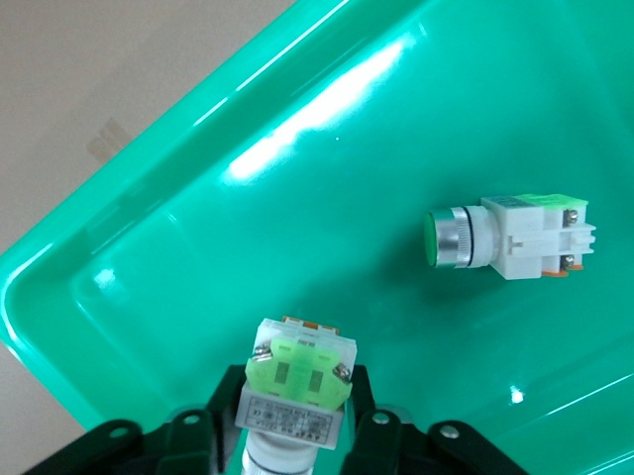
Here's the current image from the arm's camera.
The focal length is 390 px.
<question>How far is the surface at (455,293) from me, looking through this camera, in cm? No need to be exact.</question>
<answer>About 20 centimeters</answer>
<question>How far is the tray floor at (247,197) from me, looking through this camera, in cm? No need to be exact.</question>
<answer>About 19 centimeters</answer>
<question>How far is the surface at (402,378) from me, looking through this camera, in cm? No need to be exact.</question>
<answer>About 21 centimeters</answer>
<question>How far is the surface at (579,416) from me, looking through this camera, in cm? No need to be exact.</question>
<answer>About 20 centimeters</answer>
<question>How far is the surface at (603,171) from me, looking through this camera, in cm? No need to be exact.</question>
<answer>About 18 centimeters</answer>
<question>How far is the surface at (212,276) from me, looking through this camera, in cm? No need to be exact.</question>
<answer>About 21 centimeters</answer>
